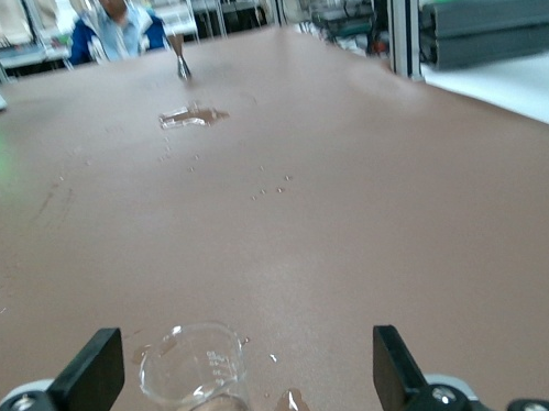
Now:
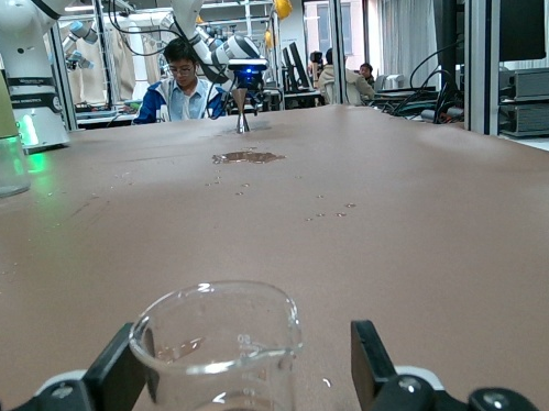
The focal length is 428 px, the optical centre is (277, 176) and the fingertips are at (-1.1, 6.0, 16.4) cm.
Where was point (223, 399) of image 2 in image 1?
[201, 391]
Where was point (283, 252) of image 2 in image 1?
[237, 240]
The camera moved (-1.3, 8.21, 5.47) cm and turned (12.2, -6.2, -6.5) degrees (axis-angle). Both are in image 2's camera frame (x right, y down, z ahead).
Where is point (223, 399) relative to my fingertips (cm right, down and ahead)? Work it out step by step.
Same point in image 1: (201, 391)
Lens distortion: small
Corrected for the turn = (201, 391) rotated by (-12.2, 6.2, 6.5) degrees = (208, 506)
Shift in y = 506 - 399 = 107 px
Pixels from centre = 506 - 176 = 330 px
Depth = (focal length · move down - pixels from centre · move ahead) / shift = (428 · 8.21 - 330 · 5.47) / 107 = (3513.88 - 1805.1) / 107 = 1708.78 / 107 = 16.0 cm
Right of the camera = (x - centre x) · depth / focal length = (223 - 277) · 16.0 / 428 = -2.0 cm
Down from the camera = (y - centre y) · depth / focal length = (399 - 176) · 16.0 / 428 = 8.3 cm
From the fingertips = (right, down, depth) - fingertips = (-2.0, 8.3, 16.0) - (-1.1, 6.0, 16.4) = (-0.9, 2.3, -0.4) cm
Would the fingertips close on that exact spot? no
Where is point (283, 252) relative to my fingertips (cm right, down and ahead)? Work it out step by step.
Same point in image 1: (237, 240)
Lens distortion: small
Corrected for the turn = (237, 240) rotated by (-12.2, 6.2, 6.5) degrees = (270, 334)
Shift in y = 334 - 252 = 82 px
Pixels from centre = 334 - 176 = 158 px
Depth = (focal length · move down - pixels from centre · move ahead) / shift = (428 · 8.21 - 158 · 5.47) / 82 = (3513.88 - 864.26) / 82 = 2649.62 / 82 = 32.3 cm
Right of the camera = (x - centre x) · depth / focal length = (283 - 277) · 32.3 / 428 = 0.5 cm
Down from the camera = (y - centre y) · depth / focal length = (252 - 176) · 32.3 / 428 = 5.7 cm
From the fingertips = (right, down, depth) - fingertips = (0.5, 5.7, 32.3) - (-1.1, 6.0, 16.4) = (1.6, -0.3, 15.9) cm
Would the fingertips close on that exact spot? no
